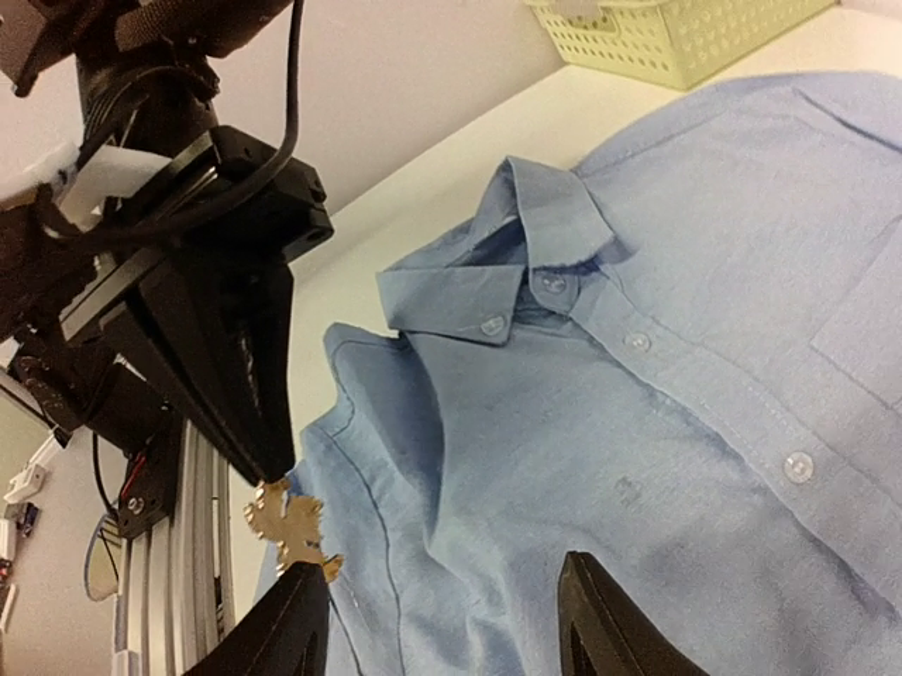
### Question for the scene: gripper goes 40 centimetres ahead in its facing direction — is the buttoned collar located at (433, 292) still beyond it?
no

### Approach-axis distance from fingertips to the shirt located at (640, 366), please. [centimetres] Round it. Spell it out.
eleven centimetres

### What direction, left or right, puts the gripper in line with the shirt located at (640, 366)?
right

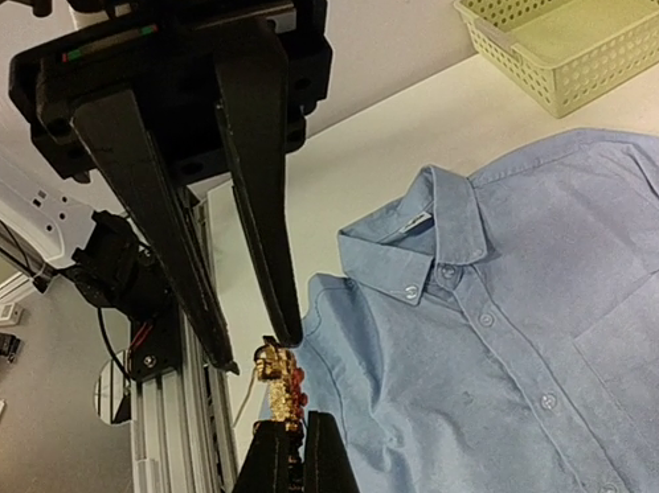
### Question for the scene: gripper goes 38 centimetres ahead in its facing direction — is the shirt located at (512, 353) still beyond it?
no

### What direction, left or right, puts the gripper in line with the shirt located at (512, 353)?
right

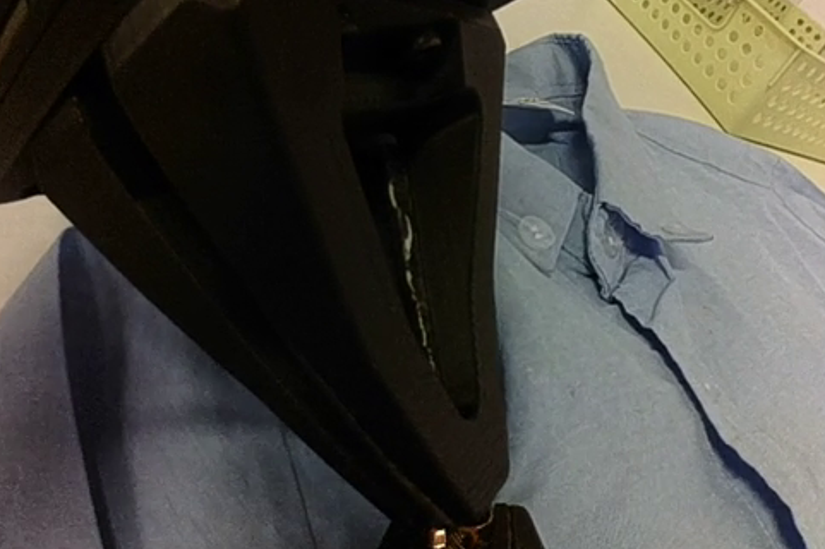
### Question for the scene: gripper goes 2.5 centimetres ahead in its facing direction — is the shirt located at (760, 462) still beyond it?
yes

### What direction, left or right, puts the gripper in line with the shirt located at (760, 462)?
right

